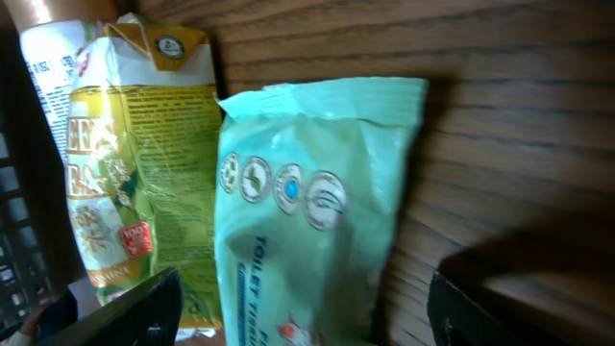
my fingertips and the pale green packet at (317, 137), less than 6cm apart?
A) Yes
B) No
A) Yes

